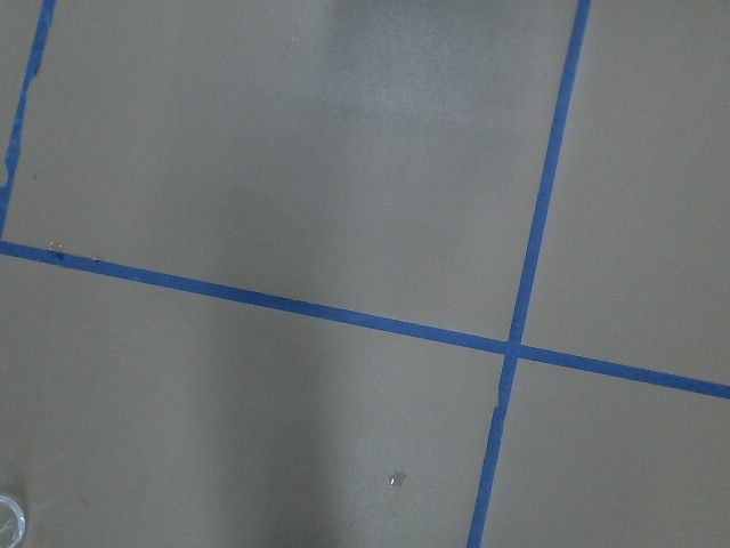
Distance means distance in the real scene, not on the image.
**Question:** How far is the point at x=143, y=145 away from the point at x=472, y=219? Round it.
**Answer:** They're about 26cm apart.

**Question:** What distance is the point at x=472, y=219 from the camera at? Round it.
**Answer:** Approximately 40cm.

**Question:** The point at x=143, y=145 is how far from the camera? Round it.
**Answer:** Estimated at 40cm.

**Question:** Judging from the image, how far is the point at x=526, y=228 from the point at x=491, y=83? Round it.
**Answer:** Around 11cm, point to point.

**Question:** How distant is the point at x=495, y=509 from the point at x=342, y=313? Round it.
**Answer:** It comes to 19cm.

**Question:** Estimate the distance between the camera and the point at x=342, y=313. Round it.
**Answer:** Somewhere near 40cm.

**Question:** Depth estimate for the point at x=495, y=509, please. Round it.
**Answer:** Maybe 40cm.

**Question:** Would the point at x=526, y=228 be more than 20cm from the camera in this shot? Yes or no?
**Answer:** Yes

